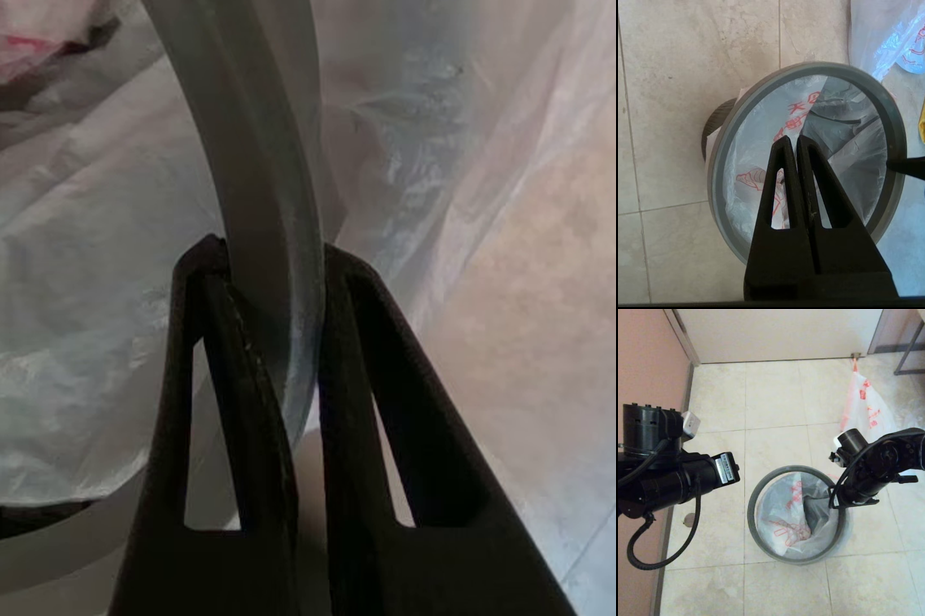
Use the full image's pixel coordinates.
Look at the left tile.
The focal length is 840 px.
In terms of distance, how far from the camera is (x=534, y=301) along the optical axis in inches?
20.55

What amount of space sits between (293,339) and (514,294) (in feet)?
1.39

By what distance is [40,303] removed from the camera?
19.0 centimetres

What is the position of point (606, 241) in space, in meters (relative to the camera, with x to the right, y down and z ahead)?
(0.165, -0.037, 0.487)

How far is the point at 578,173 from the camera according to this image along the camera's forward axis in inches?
17.94

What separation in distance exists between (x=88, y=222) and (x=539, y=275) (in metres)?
0.36

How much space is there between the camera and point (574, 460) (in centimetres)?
63.1

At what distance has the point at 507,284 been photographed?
51.3 cm

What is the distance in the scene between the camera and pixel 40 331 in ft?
0.62

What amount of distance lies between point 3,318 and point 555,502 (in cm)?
56.6

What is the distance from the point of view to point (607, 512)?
0.68 metres

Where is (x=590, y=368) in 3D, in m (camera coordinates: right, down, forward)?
(0.180, 0.038, 0.560)

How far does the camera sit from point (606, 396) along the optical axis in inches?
22.82
